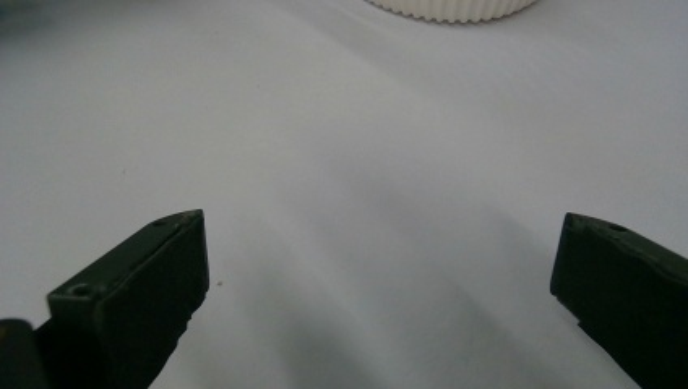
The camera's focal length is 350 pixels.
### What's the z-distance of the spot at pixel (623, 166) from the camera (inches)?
Maybe 5.6 in.

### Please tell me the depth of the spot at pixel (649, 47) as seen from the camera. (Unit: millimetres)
Looks like 186 mm.

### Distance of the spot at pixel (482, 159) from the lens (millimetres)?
That's 150 mm.

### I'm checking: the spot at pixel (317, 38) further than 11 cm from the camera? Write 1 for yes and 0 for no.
1

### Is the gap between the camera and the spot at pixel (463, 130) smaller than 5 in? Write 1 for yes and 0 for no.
0

